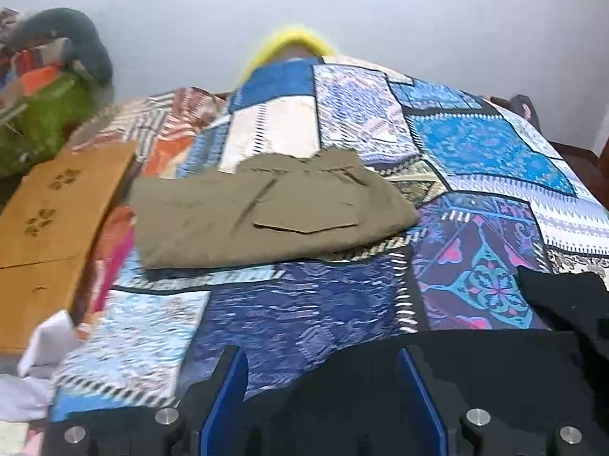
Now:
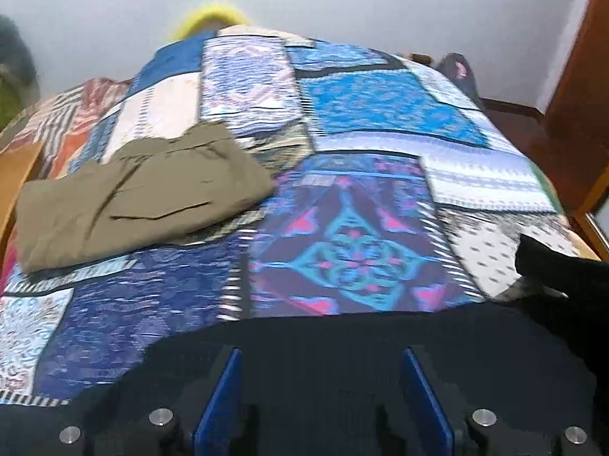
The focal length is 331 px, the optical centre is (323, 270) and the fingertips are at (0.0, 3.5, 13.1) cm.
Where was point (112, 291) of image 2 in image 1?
[264, 298]
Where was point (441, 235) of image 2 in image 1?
[550, 273]
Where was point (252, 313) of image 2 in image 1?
[430, 326]
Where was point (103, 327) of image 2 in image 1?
[260, 333]
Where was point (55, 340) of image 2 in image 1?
[199, 342]
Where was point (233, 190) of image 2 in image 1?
[379, 215]
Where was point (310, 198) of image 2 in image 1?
[454, 231]
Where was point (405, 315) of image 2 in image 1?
[535, 333]
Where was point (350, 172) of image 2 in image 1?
[481, 211]
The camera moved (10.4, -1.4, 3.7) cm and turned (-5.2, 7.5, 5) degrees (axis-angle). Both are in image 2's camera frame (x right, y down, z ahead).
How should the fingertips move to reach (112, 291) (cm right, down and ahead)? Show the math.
Same point in image 1: (264, 298)
Lens distortion: too large to triangulate
Depth by eye ≈ 27.0 cm
Right of the camera ≈ -20.2 cm
Down from the camera ≈ 2.0 cm
From the fingertips = (right, down, depth) − fingertips = (-20.2, 2.0, 27.0) − (0.0, 3.5, 13.1) = (-20.2, -1.5, 13.9) cm
If I closed now, would that point be between the fingertips? no
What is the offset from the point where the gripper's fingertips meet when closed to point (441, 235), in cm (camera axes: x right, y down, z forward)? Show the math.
Same point in image 1: (550, 273)
Lens distortion: too large to triangulate
Depth by eye ≈ 32.6 cm
Right of the camera ≈ 12.2 cm
Down from the camera ≈ -3.6 cm
From the fingertips = (right, down, depth) − fingertips = (12.2, -3.6, 32.6) − (0.0, 3.5, 13.1) = (12.2, -7.1, 19.5) cm
If I closed now, would that point be between the fingertips? no
